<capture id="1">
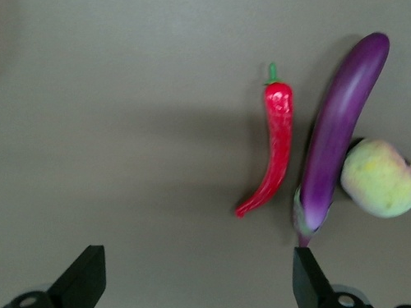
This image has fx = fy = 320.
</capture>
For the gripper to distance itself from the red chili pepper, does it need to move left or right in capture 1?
left
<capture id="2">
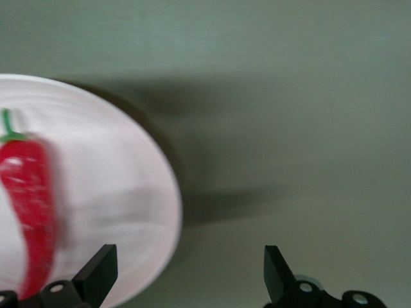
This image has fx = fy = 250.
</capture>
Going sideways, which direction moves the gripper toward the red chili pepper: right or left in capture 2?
left
